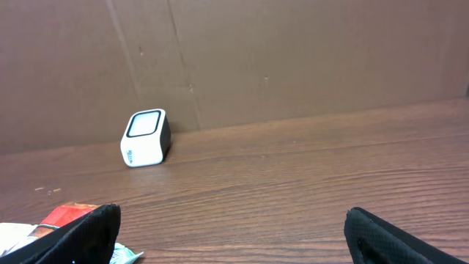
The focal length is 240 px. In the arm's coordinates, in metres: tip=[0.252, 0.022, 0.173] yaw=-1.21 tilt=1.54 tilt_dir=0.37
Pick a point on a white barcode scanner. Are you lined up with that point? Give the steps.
White barcode scanner: pixel (145, 142)
Going straight down, the gripper lands: below the image
Error right in the image ≈ -0.213 m
Error up in the image ≈ 0.370 m
Image right, in the arm's axes = (cos(yaw), sin(yaw)) = (cos(-1.21), sin(-1.21)) = (0.353, -0.936)
Image up, in the arm's axes = (-sin(yaw), cos(yaw)) = (0.936, 0.353)
Move = error right × image right + error up × image up = -0.213 × (0.353, -0.936) + 0.370 × (0.936, 0.353) = (0.271, 0.330) m
Target = tip + move = (0.252, 0.022) + (0.271, 0.330) = (0.523, 0.352) m
Length of the move = √(0.271² + 0.330²) = 0.427 m
Lined up (within 0.02 m)? 0.427 ≥ 0.02, so no
